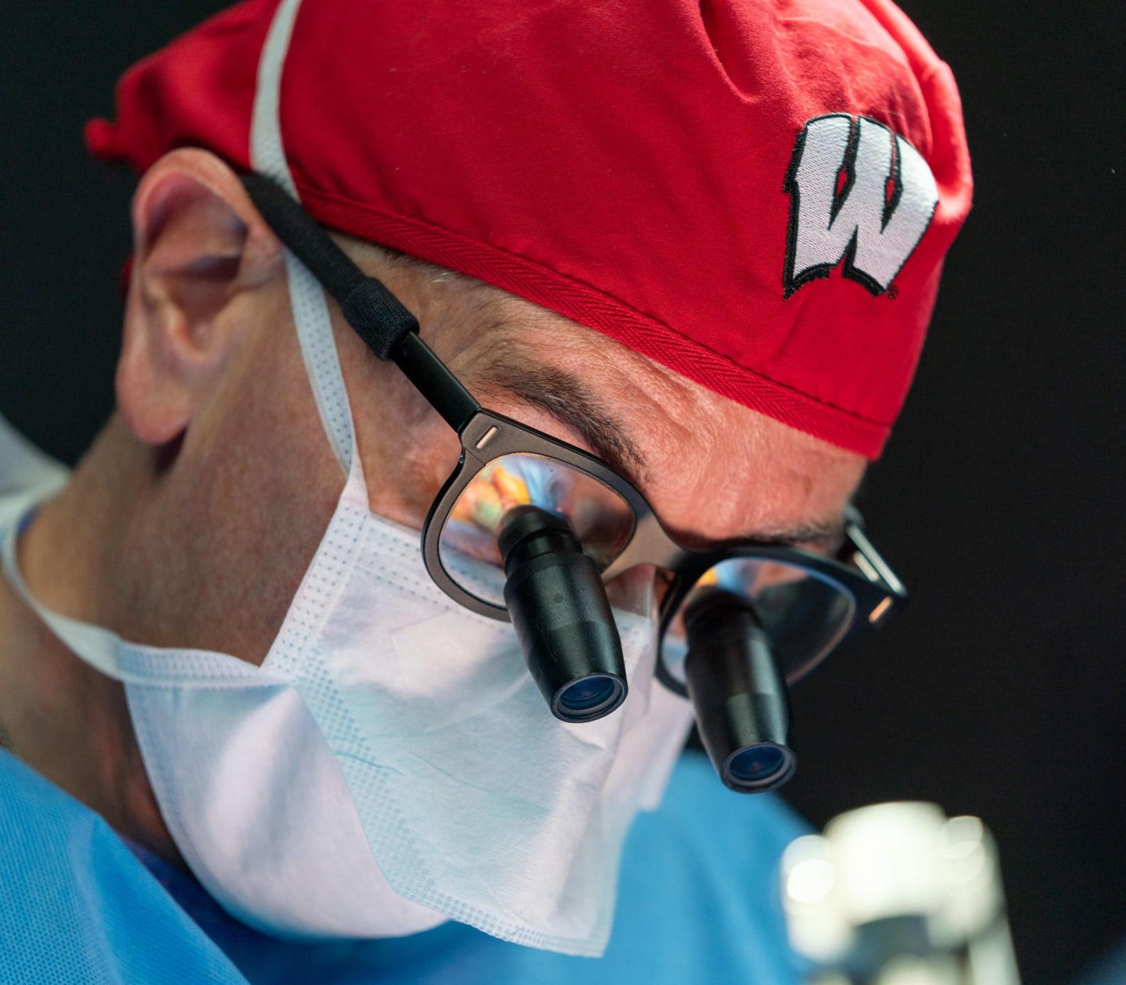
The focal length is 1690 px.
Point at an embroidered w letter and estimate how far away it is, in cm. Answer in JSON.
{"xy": [855, 202], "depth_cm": 36.6}
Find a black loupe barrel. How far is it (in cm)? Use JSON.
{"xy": [561, 614], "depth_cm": 35.9}
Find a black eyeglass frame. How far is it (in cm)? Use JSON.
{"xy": [526, 440], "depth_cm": 36.6}
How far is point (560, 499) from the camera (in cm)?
38.1
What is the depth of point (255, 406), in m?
0.399
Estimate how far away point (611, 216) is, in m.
0.369
